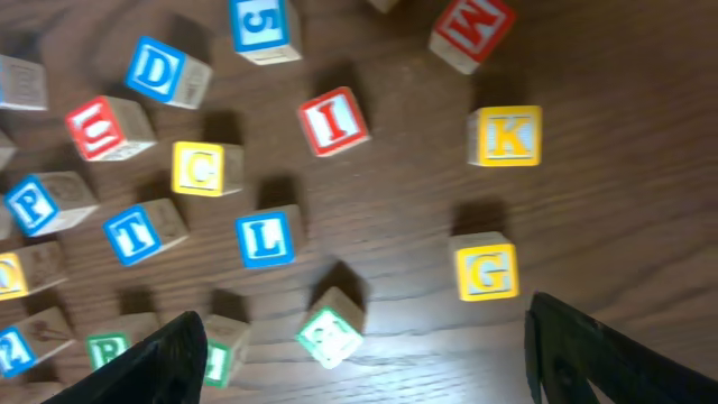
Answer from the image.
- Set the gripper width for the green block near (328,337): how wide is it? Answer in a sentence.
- The width of the green block near (328,337) is 0.031 meters.
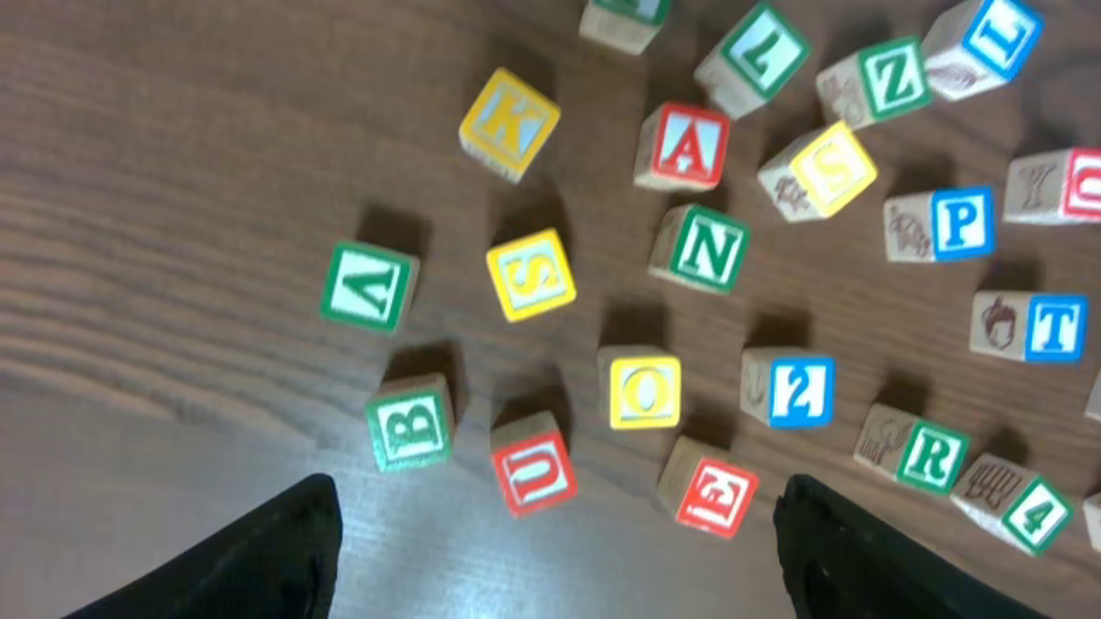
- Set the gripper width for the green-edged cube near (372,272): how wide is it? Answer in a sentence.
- The width of the green-edged cube near (372,272) is 0.031 meters.
